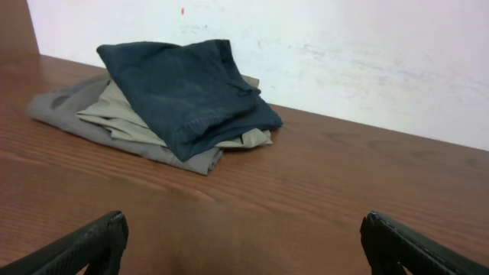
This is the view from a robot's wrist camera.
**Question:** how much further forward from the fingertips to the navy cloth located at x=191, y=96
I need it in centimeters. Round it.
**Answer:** Roughly 33 cm.

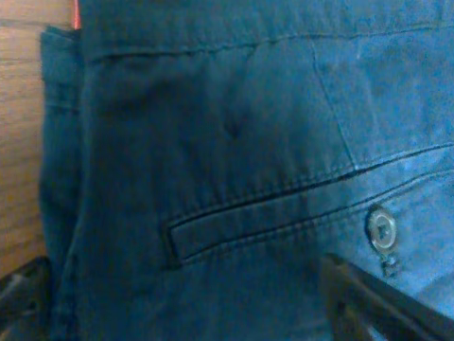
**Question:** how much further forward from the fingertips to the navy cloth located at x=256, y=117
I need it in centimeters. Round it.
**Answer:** Roughly 6 cm.

